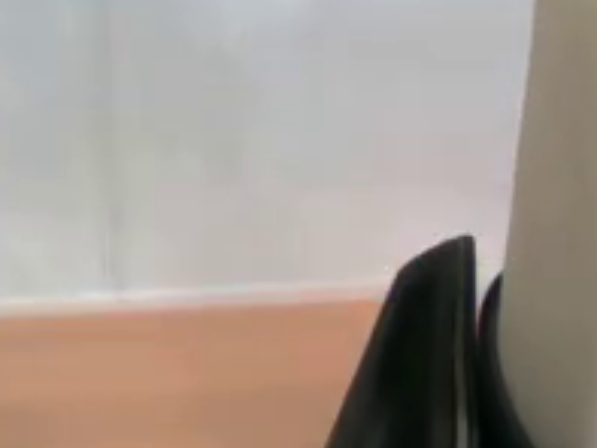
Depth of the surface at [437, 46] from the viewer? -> 73.5 centimeters
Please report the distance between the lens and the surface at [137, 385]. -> 71.9 centimeters
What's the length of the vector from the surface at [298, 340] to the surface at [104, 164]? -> 19.0 centimeters
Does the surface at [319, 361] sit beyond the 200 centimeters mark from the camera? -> no
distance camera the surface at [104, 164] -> 75.8 centimeters
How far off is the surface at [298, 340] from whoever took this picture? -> 77.1 centimeters
